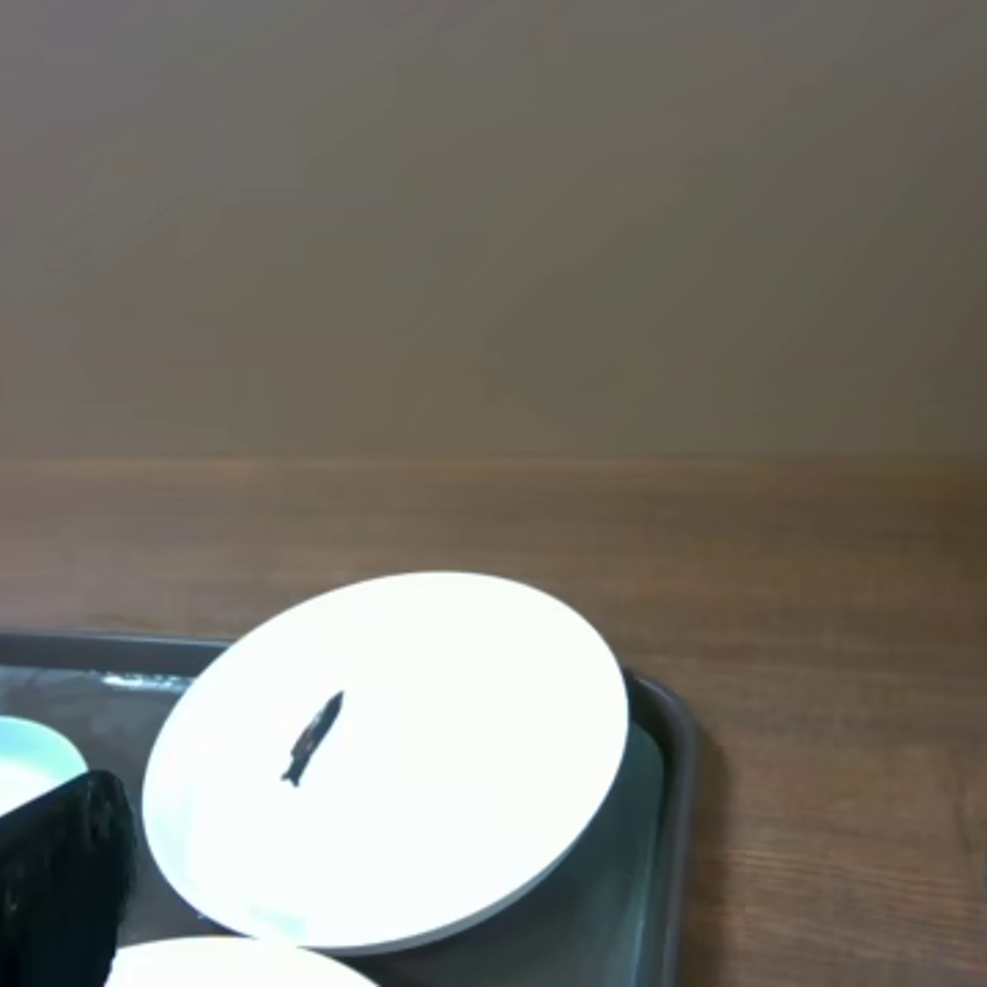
<question>Fingertips to the tray at pixel x=585, y=933, what's the distance? Answer in centimetres. Reply in plain English.</question>
<answer>The straight-line distance between the gripper tips and the tray at pixel x=585, y=933 is 21.9 cm.</answer>
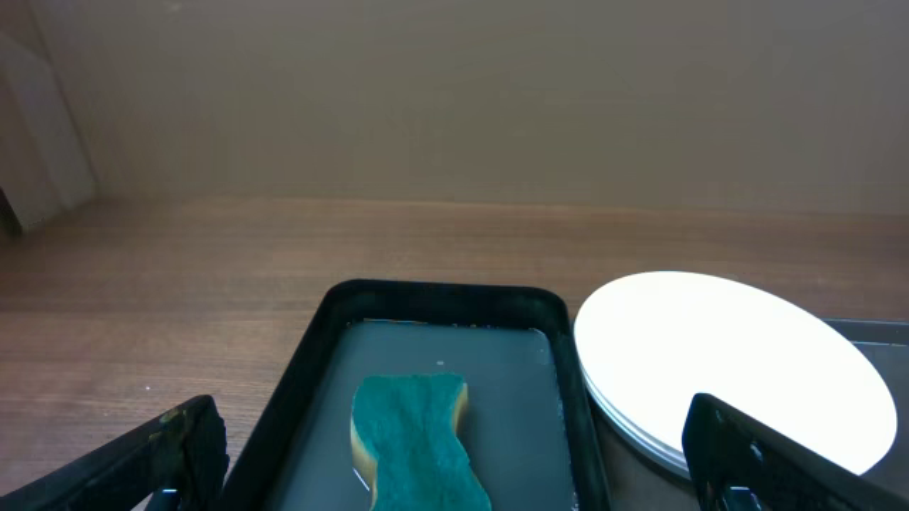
<question>Fingertips to the small black tray at pixel x=487, y=311, what's the distance? Answer in centimetres. Reply in plain English.</question>
<answer>The straight-line distance between the gripper tips and the small black tray at pixel x=487, y=311 is 28.4 cm.</answer>
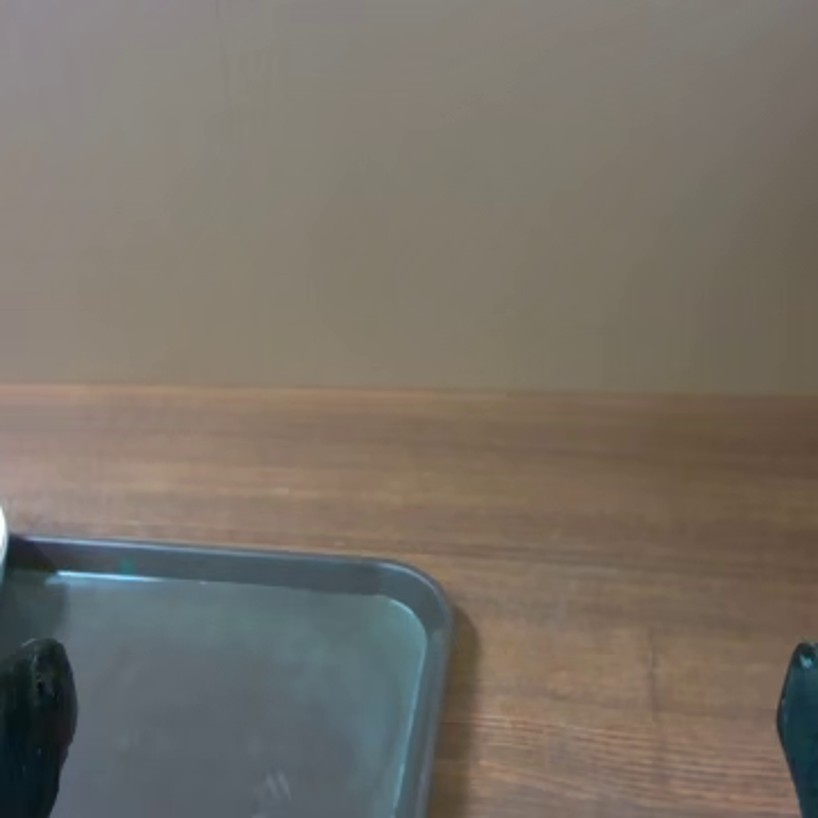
<question>Fingertips to the tray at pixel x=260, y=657, what's the distance? Answer in centimetres. Reply in plain English.</question>
<answer>The straight-line distance between the gripper tips and the tray is 28.5 cm.</answer>
